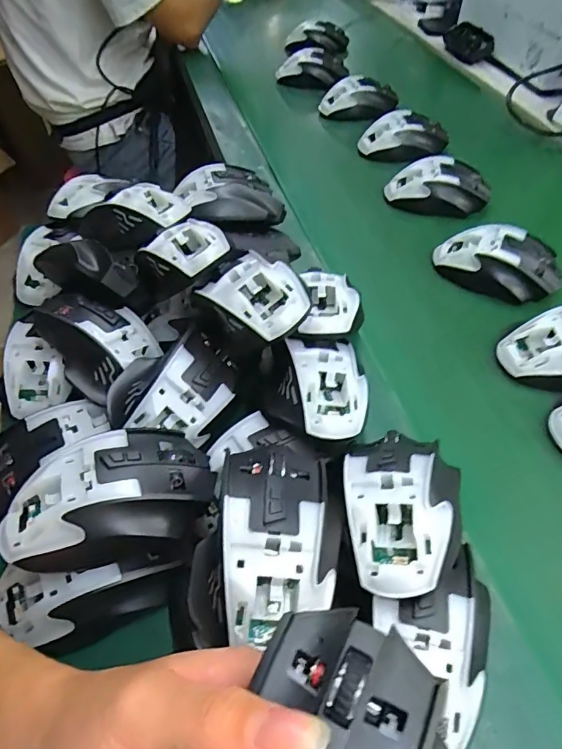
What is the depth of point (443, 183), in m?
0.521
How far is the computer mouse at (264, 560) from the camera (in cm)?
25.1
